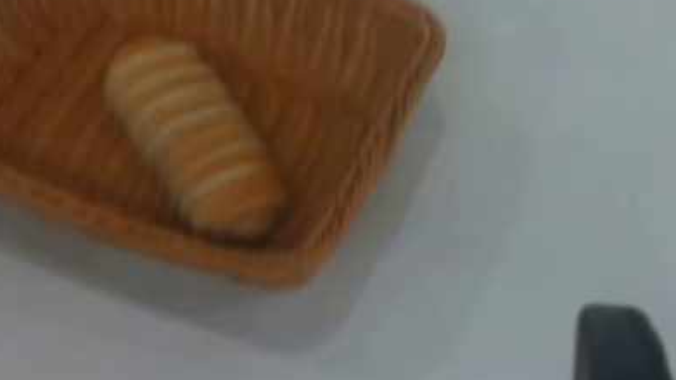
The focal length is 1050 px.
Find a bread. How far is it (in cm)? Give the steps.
Pixel: (187, 126)
Edges: (154, 167), (239, 108)
Size in the image = sqrt((239 - 154)^2 + (167 - 108)^2) = 103 px
True size: about 5.9 cm
Depth = focal length * true size / size in the image = 1050 * 5.9 / 103 = 60.1 cm
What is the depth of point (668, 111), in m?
0.68
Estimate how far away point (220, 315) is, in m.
0.59
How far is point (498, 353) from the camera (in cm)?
58.5
